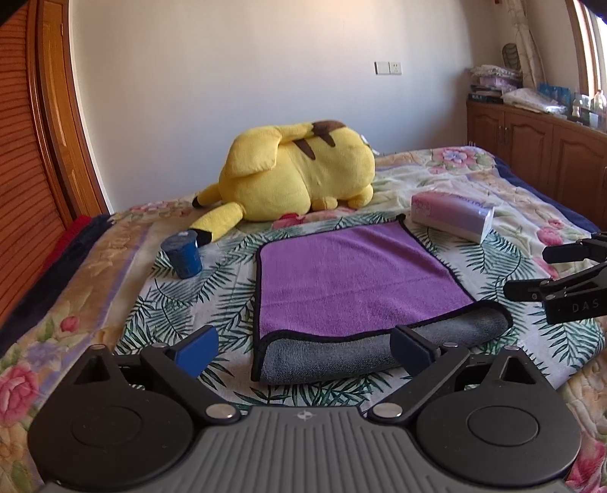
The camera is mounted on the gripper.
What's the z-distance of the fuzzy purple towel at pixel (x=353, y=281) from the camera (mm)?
approx. 391 millimeters
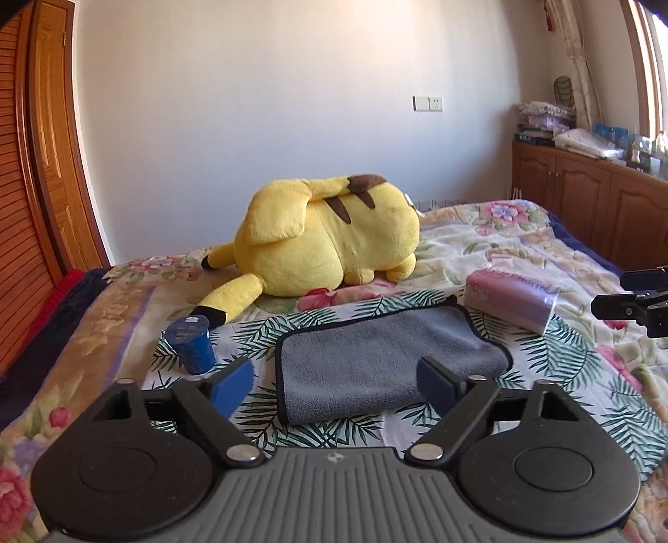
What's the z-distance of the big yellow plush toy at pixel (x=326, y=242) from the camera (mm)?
approx. 581 millimeters
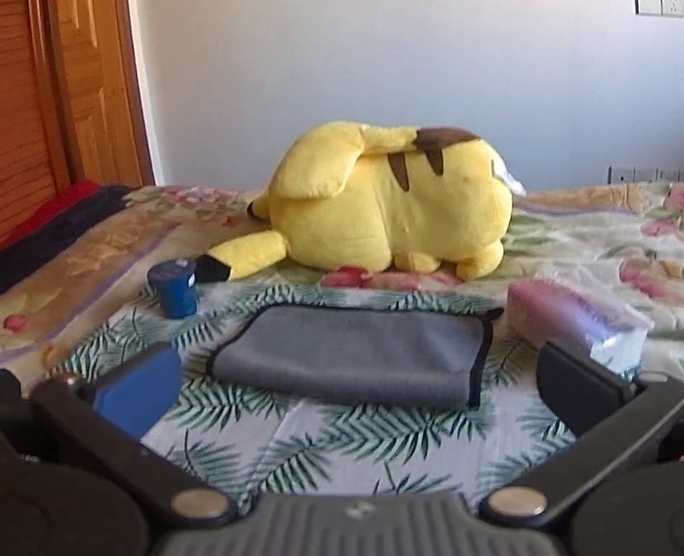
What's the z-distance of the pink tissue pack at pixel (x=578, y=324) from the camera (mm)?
approx. 508 millimeters
